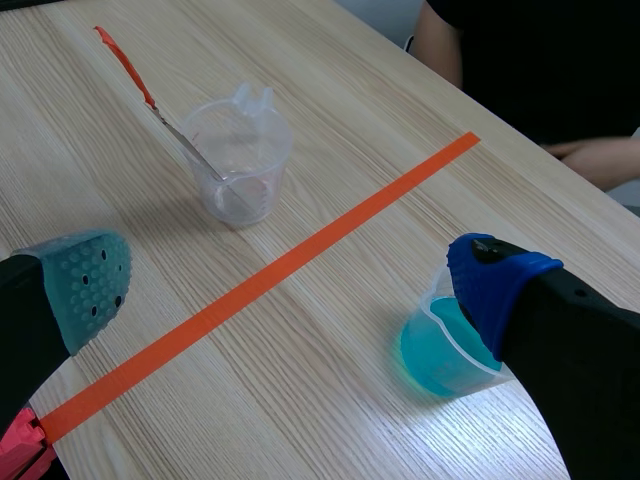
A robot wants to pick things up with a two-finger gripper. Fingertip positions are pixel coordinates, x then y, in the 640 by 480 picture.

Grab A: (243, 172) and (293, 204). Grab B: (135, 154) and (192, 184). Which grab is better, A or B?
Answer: A

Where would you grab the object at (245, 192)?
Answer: [[196, 203], [226, 172]]

